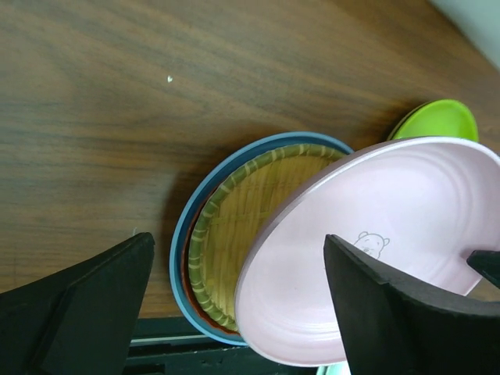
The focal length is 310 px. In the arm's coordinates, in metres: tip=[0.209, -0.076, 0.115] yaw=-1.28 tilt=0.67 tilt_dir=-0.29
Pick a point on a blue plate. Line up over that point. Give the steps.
Blue plate: pixel (268, 144)
Where the gripper would land: (200, 196)
Error right in the image ≈ 0.052 m
Error up in the image ≈ 0.034 m
Image right, in the arm's axes = (cos(yaw), sin(yaw)) = (cos(-1.28), sin(-1.28)) = (0.287, -0.958)
Image up, in the arm's axes = (-sin(yaw), cos(yaw)) = (0.958, 0.287)
Move = error right × image right + error up × image up = 0.052 × (0.287, -0.958) + 0.034 × (0.958, 0.287) = (0.047, -0.040) m
Target = tip + move = (0.209, -0.076) + (0.047, -0.040) = (0.256, -0.116) m
Length of the move = √(0.047² + (-0.040)²) = 0.062 m
Lined up before moving (within 0.02 m)? 0.062 ≥ 0.02, so no
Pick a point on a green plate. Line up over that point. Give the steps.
Green plate: pixel (447, 117)
Where the gripper would land: (200, 196)
Error right in the image ≈ 0.263 m
Error up in the image ≈ 0.049 m
Image right, in the arm's axes = (cos(yaw), sin(yaw)) = (cos(-1.28), sin(-1.28)) = (0.287, -0.958)
Image up, in the arm's axes = (-sin(yaw), cos(yaw)) = (0.958, 0.287)
Move = error right × image right + error up × image up = 0.263 × (0.287, -0.958) + 0.049 × (0.958, 0.287) = (0.122, -0.238) m
Target = tip + move = (0.209, -0.076) + (0.122, -0.238) = (0.331, -0.314) m
Length of the move = √(0.122² + (-0.238)²) = 0.267 m
Lined up before moving (within 0.02 m)? 0.267 ≥ 0.02, so no
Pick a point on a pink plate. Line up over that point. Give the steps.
Pink plate: pixel (416, 201)
Where the gripper would land: (200, 196)
Error right in the image ≈ 0.132 m
Error up in the image ≈ 0.000 m
Image right, in the arm's axes = (cos(yaw), sin(yaw)) = (cos(-1.28), sin(-1.28)) = (0.287, -0.958)
Image up, in the arm's axes = (-sin(yaw), cos(yaw)) = (0.958, 0.287)
Move = error right × image right + error up × image up = 0.132 × (0.287, -0.958) + 0.000 × (0.958, 0.287) = (0.038, -0.126) m
Target = tip + move = (0.209, -0.076) + (0.038, -0.126) = (0.247, -0.202) m
Length of the move = √(0.038² + (-0.126)²) = 0.132 m
Lined up before moving (within 0.02 m)? 0.132 ≥ 0.02, so no
